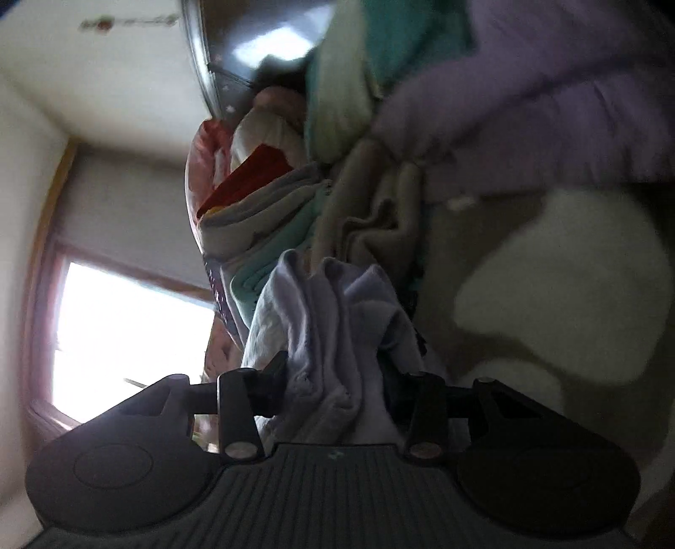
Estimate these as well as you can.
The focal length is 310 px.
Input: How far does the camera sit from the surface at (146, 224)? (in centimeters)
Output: 170.1 centimeters
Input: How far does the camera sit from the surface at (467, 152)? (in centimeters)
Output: 16.1 centimeters
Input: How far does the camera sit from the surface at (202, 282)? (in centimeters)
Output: 175.1 centimeters
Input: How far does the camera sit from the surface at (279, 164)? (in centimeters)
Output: 46.8 centimeters
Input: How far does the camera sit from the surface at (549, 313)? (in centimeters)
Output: 9.7 centimeters
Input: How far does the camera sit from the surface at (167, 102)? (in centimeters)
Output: 93.3 centimeters
